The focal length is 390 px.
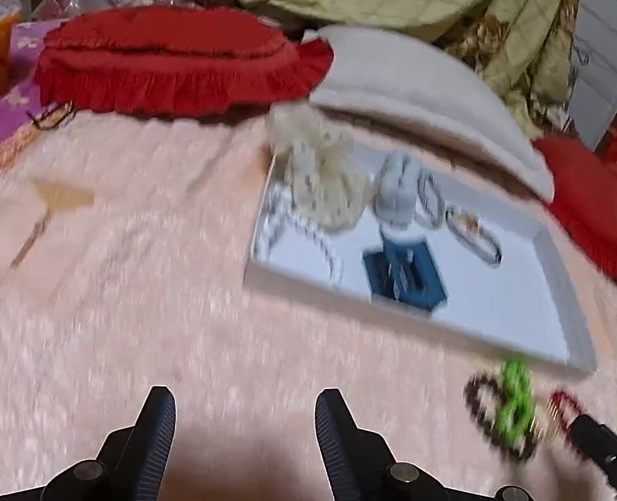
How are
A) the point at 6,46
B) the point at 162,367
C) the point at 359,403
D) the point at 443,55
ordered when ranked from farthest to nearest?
1. the point at 443,55
2. the point at 6,46
3. the point at 359,403
4. the point at 162,367

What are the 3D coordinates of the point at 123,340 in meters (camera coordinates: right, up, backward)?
(-0.110, -0.052, -0.208)

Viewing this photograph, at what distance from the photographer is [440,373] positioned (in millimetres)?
261

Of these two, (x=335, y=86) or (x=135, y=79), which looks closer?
(x=135, y=79)

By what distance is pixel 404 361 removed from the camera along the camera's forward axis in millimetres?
259

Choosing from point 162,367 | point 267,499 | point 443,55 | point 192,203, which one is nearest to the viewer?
point 267,499

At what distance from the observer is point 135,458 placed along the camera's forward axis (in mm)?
71

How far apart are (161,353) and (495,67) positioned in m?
1.118

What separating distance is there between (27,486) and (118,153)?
0.299 meters

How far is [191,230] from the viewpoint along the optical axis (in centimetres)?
28.5

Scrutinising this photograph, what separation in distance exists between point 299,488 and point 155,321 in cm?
13.2

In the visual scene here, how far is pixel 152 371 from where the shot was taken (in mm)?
201

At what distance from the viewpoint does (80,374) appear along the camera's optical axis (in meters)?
0.184

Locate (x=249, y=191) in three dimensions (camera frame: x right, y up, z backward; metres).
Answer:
(-0.051, 0.052, -0.334)

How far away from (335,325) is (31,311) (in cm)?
20.5

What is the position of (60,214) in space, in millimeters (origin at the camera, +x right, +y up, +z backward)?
(-193, 35, -263)

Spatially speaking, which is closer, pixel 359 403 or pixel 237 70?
pixel 359 403

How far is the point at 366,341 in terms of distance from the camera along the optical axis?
10.27 inches

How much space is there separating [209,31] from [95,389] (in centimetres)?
42.4

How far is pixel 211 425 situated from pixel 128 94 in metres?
0.349

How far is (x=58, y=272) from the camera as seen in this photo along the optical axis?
0.227 m

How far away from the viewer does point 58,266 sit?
230 mm

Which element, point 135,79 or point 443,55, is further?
point 443,55
